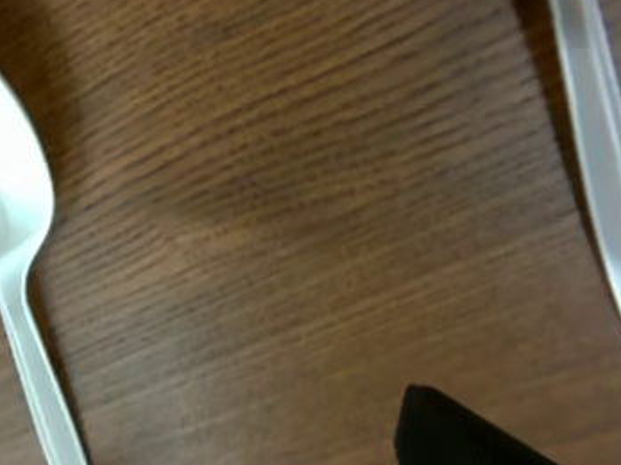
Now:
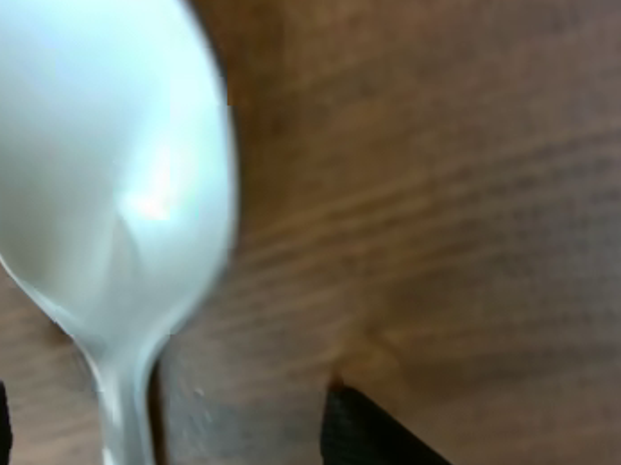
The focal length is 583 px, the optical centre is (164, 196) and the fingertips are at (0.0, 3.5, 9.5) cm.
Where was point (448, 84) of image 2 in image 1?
[175, 76]
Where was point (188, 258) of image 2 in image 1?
[36, 207]
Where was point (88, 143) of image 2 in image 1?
out of view
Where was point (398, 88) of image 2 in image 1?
[146, 82]
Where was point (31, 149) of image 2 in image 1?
out of view
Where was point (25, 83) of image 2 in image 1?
out of view
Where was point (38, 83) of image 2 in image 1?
out of view
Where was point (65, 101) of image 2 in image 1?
out of view
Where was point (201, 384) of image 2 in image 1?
[70, 293]
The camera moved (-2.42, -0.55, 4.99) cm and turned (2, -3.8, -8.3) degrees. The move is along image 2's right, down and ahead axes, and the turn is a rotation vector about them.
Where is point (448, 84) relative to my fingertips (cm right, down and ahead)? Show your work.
Match in image 1: (175, 76)
Lens distortion: small
With the camera's turn undone = (175, 76) rotated by (-2, 3.8, 8.3) degrees = (229, 102)
Parallax in x = 229 − 448 = -219 px
Pixels from centre = 229 − 164 = 65 px
Depth = (focal length × move right − pixels from centre × move ahead) ÷ parallax = (583 × (-2.42) − 65 × 4.99) ÷ (-219) = (-1410.86 − 324.35) ÷ (-219) = -1735.21 ÷ (-219) = 7.9 cm
Right of the camera = (x − centre x) × depth ÷ focal length = (448 − 164) × 7.9 ÷ 583 = 3.8 cm
Down from the camera = (y − centre y) × depth ÷ focal length = (84 − 196) × 7.9 ÷ 583 = -1.5 cm
Offset = (right, down, depth) − fingertips = (3.8, -1.5, 7.9) − (0.0, 3.5, 9.5) = (3.8, -5.0, -1.6) cm
Would the fingertips close on that exact spot? no
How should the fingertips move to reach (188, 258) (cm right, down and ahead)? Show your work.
Match in image 1: (36, 207)
Lens distortion: small
With the camera's turn undone = (36, 207) rotated by (-2, 3.8, 8.3) degrees = (74, 211)
Parallax in x = 74 − 188 = -114 px
Pixels from centre = 74 − 164 = -90 px
Depth = (focal length × move right − pixels from centre × move ahead) ÷ parallax = (583 × (-2.42) − (-90) × 4.99) ÷ (-114) = (-1410.86 − (-449.1)) ÷ (-114) = -961.76 ÷ (-114) = 8.4 cm
Right of the camera = (x − centre x) × depth ÷ focal length = (188 − 164) × 8.4 ÷ 583 = 0.3 cm
Down from the camera = (y − centre y) × depth ÷ focal length = (258 − 196) × 8.4 ÷ 583 = 0.9 cm
Offset = (right, down, depth) − fingertips = (0.3, 0.9, 8.4) − (0.0, 3.5, 9.5) = (0.3, -2.6, -1.1) cm
Would the fingertips close on that exact spot? no
